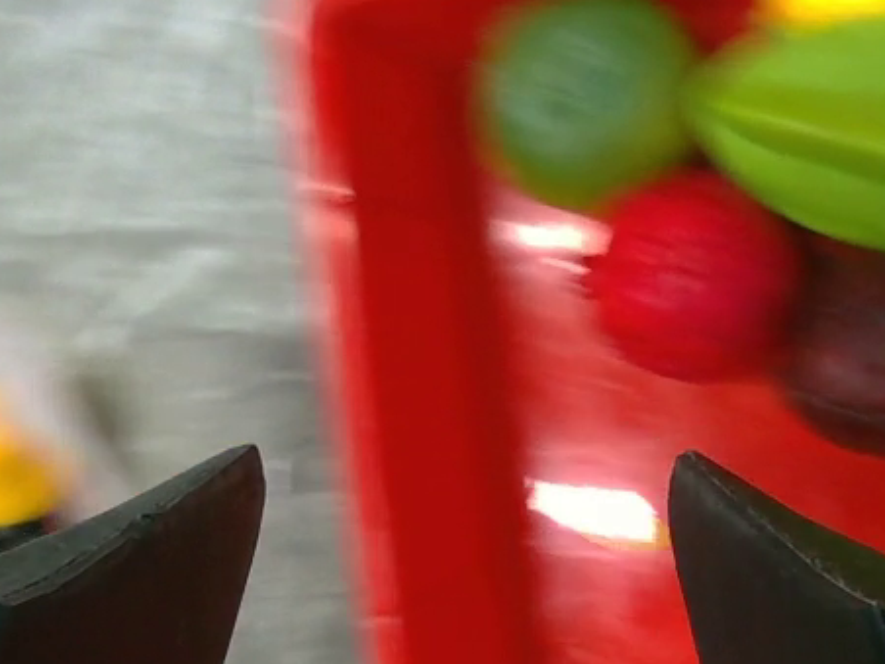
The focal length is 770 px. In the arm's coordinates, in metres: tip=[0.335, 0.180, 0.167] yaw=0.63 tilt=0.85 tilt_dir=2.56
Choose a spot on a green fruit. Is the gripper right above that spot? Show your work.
Green fruit: pixel (582, 69)
Where the gripper would land: (631, 384)
Gap right in the image: about -0.005 m
Gap up in the image: about 0.102 m
Image right, in the arm's axes = (cos(yaw), sin(yaw)) = (cos(0.63), sin(0.63)) = (0.808, 0.589)
Image up, in the arm's axes = (-sin(yaw), cos(yaw)) = (-0.589, 0.808)
Move = gap right * image right + gap up * image up = -0.005 * (0.808, 0.589) + 0.102 * (-0.589, 0.808) = (-0.064, 0.079) m
Goal = tip + move = (0.335, 0.180) + (-0.064, 0.079) = (0.271, 0.259) m
Distance to move = sqrt((-0.064)^2 + 0.079^2) = 0.102 m
Lined up (within 0.02 m)? 0.102 >= 0.02, so no
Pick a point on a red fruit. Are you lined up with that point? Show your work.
Red fruit: pixel (696, 279)
Where the gripper would land: (631, 384)
Gap right in the image: about 0.031 m
Gap up in the image: about 0.038 m
Image right, in the arm's axes = (cos(yaw), sin(yaw)) = (cos(0.63), sin(0.63)) = (0.808, 0.589)
Image up, in the arm's axes = (-sin(yaw), cos(yaw)) = (-0.589, 0.808)
Move = gap right * image right + gap up * image up = 0.031 * (0.808, 0.589) + 0.038 * (-0.589, 0.808) = (0.003, 0.049) m
Goal = tip + move = (0.335, 0.180) + (0.003, 0.049) = (0.338, 0.229) m
Distance to move = sqrt(0.003^2 + 0.049^2) = 0.049 m
Lined up (within 0.02 m)? 0.049 >= 0.02, so no
